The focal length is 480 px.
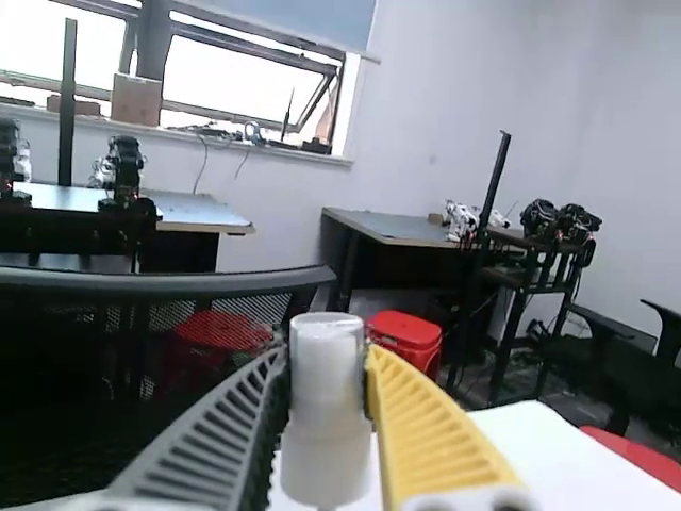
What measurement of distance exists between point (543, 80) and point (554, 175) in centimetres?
53.0

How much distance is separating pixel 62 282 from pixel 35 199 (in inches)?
31.30

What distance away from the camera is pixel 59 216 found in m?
1.036

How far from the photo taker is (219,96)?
206.6 cm

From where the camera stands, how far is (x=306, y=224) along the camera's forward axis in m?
2.378

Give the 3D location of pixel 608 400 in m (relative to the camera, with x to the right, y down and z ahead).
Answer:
(0.949, 0.512, 1.717)

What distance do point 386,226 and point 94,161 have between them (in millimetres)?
1271

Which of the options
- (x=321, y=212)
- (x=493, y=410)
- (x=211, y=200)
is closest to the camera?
(x=493, y=410)

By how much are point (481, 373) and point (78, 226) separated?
2.003m

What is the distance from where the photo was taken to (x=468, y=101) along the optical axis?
254.6 centimetres

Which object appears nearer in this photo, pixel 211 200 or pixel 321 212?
pixel 211 200

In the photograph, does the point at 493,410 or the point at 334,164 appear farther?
the point at 334,164

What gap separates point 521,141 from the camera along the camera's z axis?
2764 mm

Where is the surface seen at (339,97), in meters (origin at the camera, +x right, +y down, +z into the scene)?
(-0.009, -0.759, 2.285)

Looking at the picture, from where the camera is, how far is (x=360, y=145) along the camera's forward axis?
236.6 centimetres

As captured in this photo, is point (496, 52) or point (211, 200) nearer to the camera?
point (211, 200)

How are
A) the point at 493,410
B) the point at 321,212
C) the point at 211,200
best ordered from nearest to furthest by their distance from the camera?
the point at 493,410, the point at 211,200, the point at 321,212

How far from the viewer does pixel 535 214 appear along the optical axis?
6.608 feet

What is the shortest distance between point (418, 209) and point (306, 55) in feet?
3.248

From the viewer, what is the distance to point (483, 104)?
8.490 feet

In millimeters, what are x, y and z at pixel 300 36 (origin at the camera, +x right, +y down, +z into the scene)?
(-171, -913, 1997)

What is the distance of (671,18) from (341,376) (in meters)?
2.989

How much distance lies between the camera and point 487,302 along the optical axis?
2.561 metres
